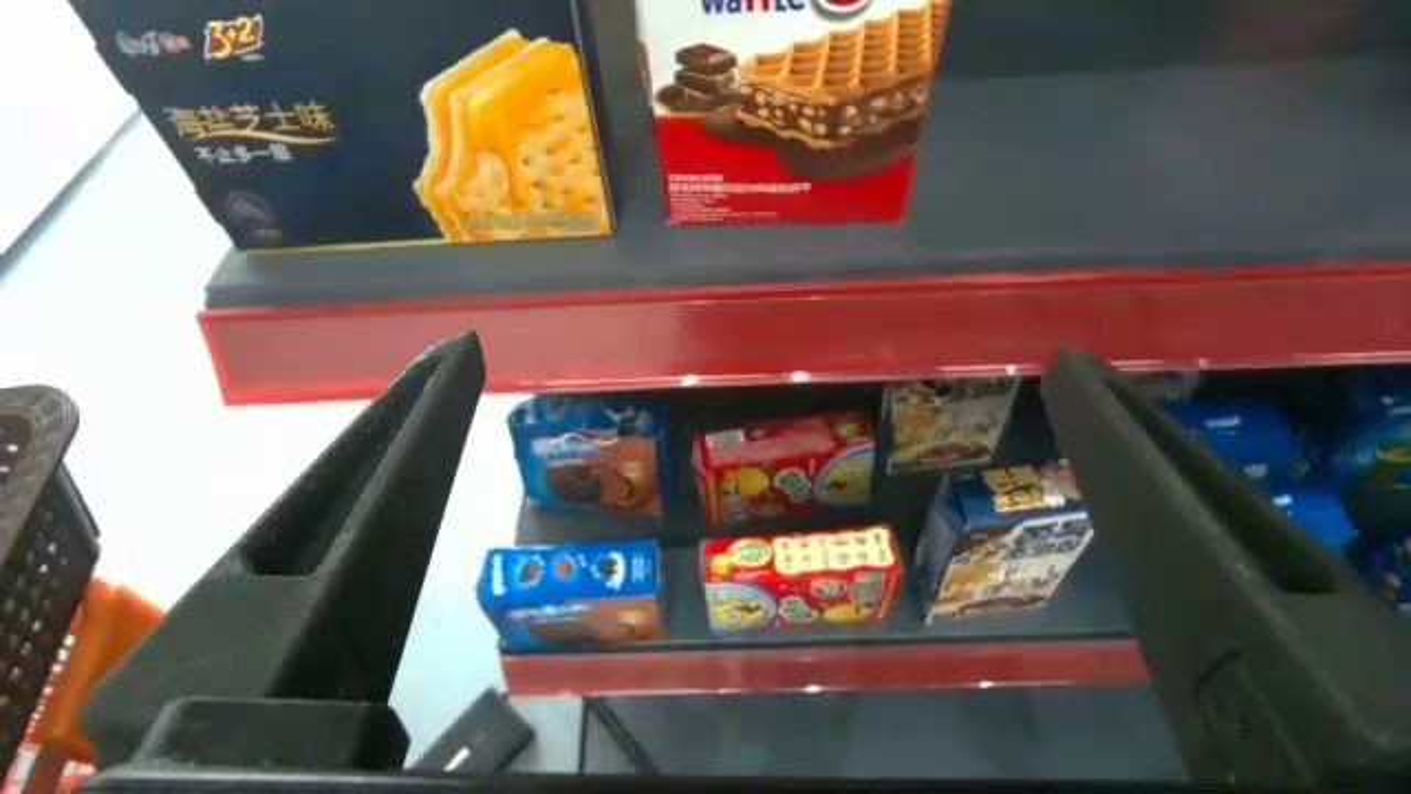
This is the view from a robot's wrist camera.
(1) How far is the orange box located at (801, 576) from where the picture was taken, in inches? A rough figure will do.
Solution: 21
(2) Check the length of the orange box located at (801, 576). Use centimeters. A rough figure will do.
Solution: 14
